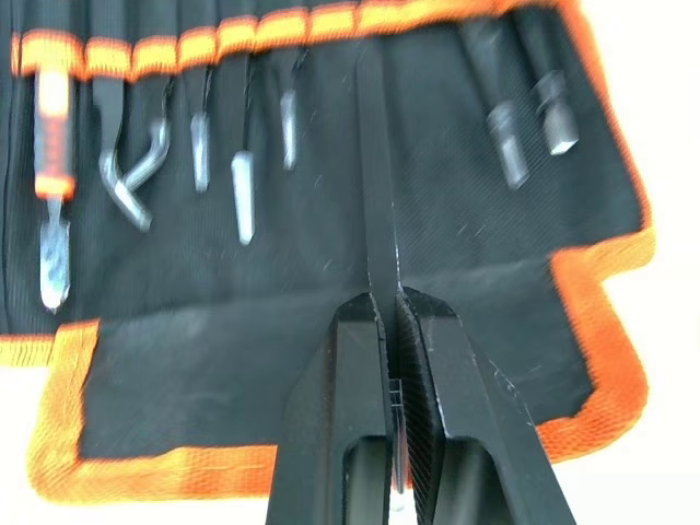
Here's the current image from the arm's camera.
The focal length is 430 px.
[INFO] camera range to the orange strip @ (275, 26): 13.6 centimeters.
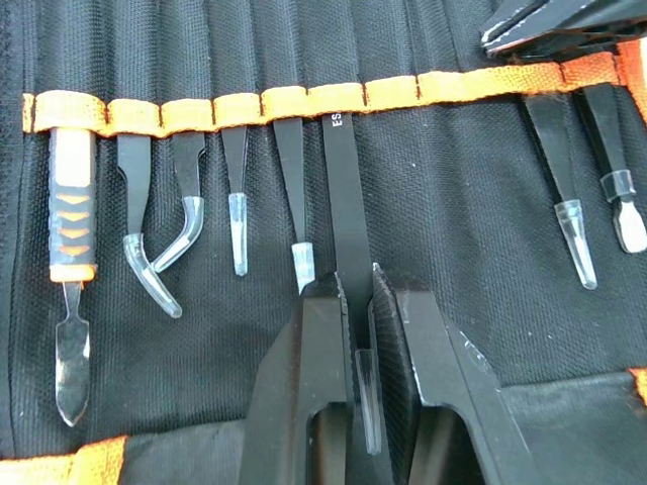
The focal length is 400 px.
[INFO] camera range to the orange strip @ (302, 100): 12.0 centimeters.
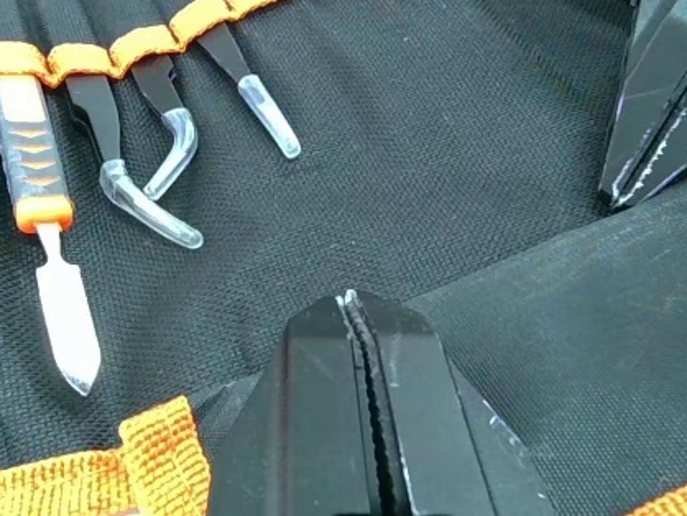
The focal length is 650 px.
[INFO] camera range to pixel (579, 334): 10.3 centimeters.
